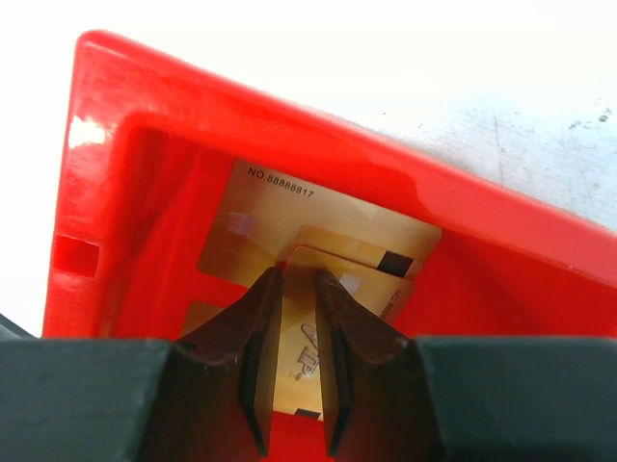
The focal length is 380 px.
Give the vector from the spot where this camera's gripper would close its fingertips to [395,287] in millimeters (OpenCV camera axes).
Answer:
(38, 4, 2)

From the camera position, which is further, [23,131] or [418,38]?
[23,131]

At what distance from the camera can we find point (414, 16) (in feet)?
0.449

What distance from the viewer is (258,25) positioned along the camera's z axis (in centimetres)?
15.8

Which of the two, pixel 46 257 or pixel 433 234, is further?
pixel 46 257

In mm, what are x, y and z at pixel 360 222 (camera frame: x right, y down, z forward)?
(20, -3, 139)

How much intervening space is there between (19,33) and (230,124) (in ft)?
0.709

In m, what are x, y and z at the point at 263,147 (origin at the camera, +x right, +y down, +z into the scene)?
(-0.008, -0.016, 0.073)

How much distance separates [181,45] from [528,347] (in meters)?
0.187

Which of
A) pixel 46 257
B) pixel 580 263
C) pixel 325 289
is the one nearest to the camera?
pixel 580 263

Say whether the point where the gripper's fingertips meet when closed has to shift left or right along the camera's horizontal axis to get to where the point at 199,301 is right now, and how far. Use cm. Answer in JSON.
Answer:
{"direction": "left", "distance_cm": 4.0}

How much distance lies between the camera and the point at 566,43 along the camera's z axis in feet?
0.403

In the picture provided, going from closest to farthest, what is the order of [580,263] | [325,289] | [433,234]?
[580,263] → [325,289] → [433,234]

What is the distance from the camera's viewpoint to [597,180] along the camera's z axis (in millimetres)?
130

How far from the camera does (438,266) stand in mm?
144

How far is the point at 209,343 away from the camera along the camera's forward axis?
0.251ft

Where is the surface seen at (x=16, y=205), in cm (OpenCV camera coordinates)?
(-19.3, -1.6, 25.0)

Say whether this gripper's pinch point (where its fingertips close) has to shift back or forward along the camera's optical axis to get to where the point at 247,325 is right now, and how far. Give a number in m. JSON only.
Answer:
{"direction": "back", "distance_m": 0.061}

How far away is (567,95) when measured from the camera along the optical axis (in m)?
0.126

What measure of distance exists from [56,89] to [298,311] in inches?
7.26

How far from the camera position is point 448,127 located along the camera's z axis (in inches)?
5.62

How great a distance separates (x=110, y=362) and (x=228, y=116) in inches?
2.00

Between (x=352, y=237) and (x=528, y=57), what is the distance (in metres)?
0.086

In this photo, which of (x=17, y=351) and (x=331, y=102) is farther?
(x=331, y=102)

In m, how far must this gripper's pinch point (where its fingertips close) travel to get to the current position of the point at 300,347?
0.033

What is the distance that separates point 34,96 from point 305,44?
0.168 m

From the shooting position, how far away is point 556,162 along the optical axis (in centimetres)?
13.3
